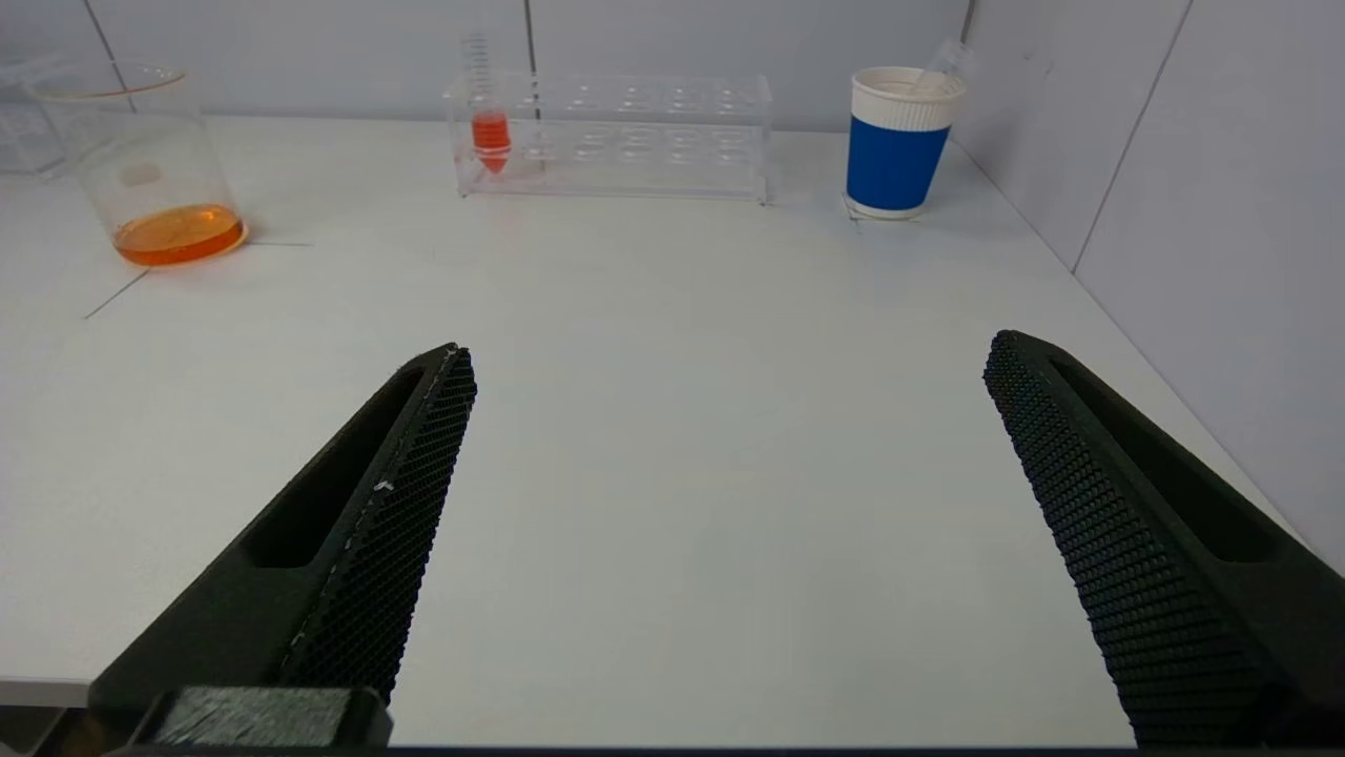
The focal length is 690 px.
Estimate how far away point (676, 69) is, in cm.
64.5
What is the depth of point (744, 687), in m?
0.223
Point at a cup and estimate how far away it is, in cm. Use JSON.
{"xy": [904, 114], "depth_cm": 45.1}
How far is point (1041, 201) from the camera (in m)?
0.492
